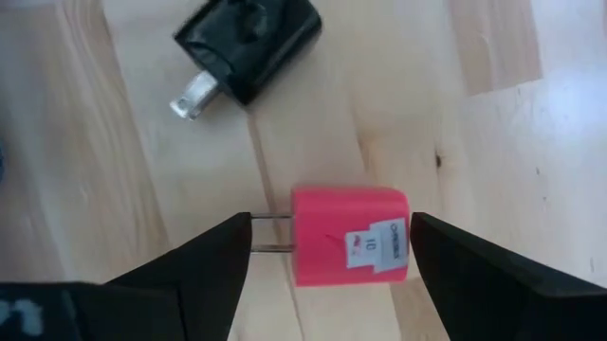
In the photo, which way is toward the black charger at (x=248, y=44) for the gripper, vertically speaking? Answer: up
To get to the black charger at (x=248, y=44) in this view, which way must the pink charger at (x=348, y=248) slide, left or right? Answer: left
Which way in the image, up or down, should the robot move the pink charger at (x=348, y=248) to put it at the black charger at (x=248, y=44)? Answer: up
